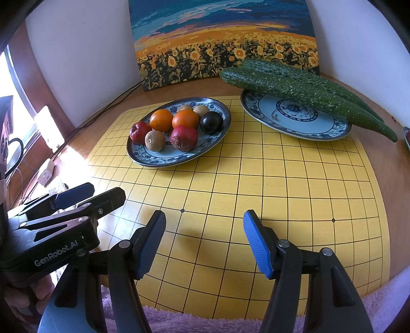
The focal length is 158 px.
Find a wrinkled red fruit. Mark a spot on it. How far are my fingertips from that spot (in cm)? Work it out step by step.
Where the fingertips would meet: at (207, 215), depth ≈ 12.9 cm
Wrinkled red fruit: at (184, 138), depth ≈ 16.2 cm
Ahead = object depth − fingertip depth = 16.2 − 12.9 = 3.3 cm
Right of the fingertips ≈ -2.4 cm
Down from the fingertips ≈ -7.2 cm
Distance = √(ahead² + right² + down²) = √(3.3² + (-2.4)² + (-7.2)²) = 8.3 cm
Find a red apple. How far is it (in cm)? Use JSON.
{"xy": [139, 132], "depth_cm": 18.6}
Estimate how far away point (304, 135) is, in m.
0.14
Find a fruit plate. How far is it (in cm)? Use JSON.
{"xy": [164, 158], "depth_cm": 18.1}
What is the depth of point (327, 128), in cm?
15.9
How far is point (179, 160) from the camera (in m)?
0.16
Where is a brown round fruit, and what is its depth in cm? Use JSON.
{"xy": [155, 140], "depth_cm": 17.6}
